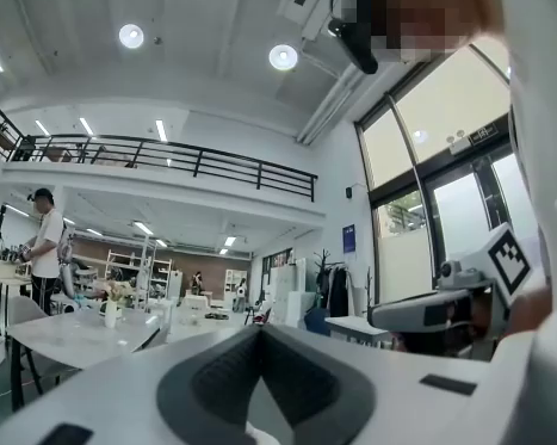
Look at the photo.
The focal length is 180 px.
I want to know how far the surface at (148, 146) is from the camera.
About 3.08 m from the camera.

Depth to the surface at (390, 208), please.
Somewhere near 2.70 m.

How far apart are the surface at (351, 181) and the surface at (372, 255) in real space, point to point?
About 1.36 m, straight-line.

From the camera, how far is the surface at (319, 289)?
The depth is 2.71 m.

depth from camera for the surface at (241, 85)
Somewhere near 3.80 m.

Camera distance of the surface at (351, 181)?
It's 3.16 m away.

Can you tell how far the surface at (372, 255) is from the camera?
Maybe 2.64 m.

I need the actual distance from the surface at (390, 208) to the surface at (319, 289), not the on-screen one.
~1.74 m

